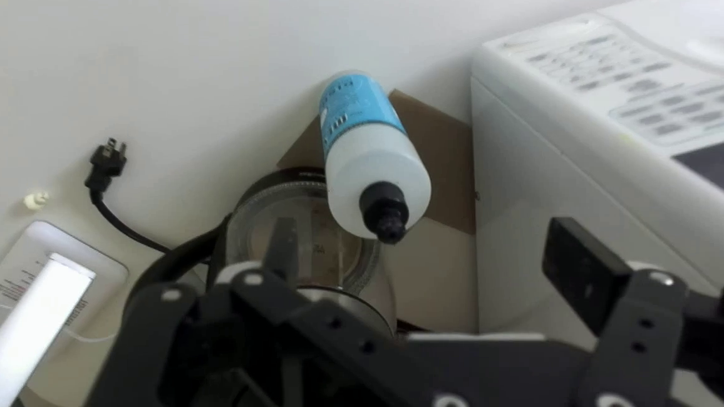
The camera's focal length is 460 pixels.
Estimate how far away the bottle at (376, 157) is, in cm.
27.1
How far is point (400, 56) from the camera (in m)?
0.406
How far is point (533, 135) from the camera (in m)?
0.298
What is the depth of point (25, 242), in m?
0.467
